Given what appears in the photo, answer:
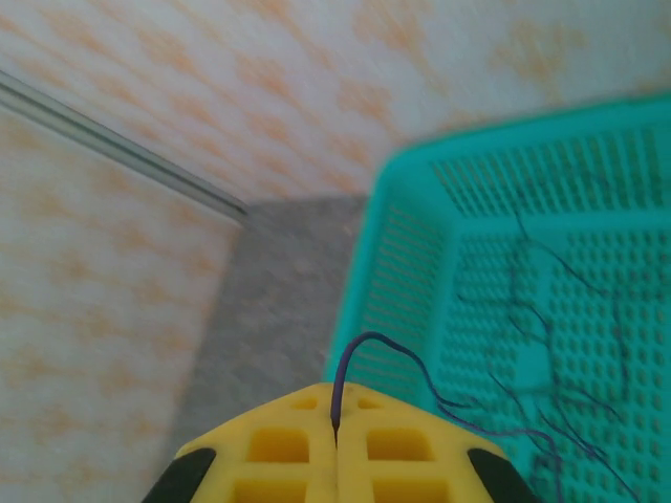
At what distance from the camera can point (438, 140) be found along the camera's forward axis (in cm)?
35.9

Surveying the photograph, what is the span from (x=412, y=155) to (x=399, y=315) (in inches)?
5.82

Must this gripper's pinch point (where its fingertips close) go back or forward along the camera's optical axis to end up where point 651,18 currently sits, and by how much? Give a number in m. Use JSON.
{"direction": "forward", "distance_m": 0.125}

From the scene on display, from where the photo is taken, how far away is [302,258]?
1.918ft

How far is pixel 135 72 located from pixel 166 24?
4.38 inches

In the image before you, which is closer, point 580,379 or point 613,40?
point 613,40

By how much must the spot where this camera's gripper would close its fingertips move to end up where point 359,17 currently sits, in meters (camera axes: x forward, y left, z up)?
(0.179, -0.013, 0.190)

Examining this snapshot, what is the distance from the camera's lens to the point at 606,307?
0.318 meters

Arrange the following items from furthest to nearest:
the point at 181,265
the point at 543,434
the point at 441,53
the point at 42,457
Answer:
1. the point at 181,265
2. the point at 42,457
3. the point at 543,434
4. the point at 441,53

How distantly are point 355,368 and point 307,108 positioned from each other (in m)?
0.246

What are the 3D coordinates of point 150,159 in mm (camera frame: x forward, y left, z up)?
(633, 294, 137)

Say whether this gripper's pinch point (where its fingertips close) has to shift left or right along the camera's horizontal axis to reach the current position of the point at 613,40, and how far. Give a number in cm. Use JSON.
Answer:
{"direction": "right", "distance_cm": 15.9}

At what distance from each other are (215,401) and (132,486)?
22.2 cm

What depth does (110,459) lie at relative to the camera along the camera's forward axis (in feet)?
2.053

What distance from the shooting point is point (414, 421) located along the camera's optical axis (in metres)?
0.072

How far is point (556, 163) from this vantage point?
12.36 inches

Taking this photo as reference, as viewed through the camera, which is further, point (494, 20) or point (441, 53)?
point (441, 53)

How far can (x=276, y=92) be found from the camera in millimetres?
385

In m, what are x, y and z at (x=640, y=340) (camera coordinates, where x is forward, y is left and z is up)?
(0.297, -0.220, -0.067)

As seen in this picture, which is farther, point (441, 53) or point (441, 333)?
point (441, 333)

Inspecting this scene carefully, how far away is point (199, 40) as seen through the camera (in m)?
0.342

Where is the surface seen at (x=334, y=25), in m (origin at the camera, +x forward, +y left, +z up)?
(0.285, 0.003, 0.156)

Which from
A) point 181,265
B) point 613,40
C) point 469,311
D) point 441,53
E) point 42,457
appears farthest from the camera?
point 181,265

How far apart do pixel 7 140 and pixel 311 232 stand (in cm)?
41.3

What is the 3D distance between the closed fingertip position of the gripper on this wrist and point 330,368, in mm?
257

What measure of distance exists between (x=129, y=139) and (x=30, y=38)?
0.651ft

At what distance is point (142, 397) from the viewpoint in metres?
0.661
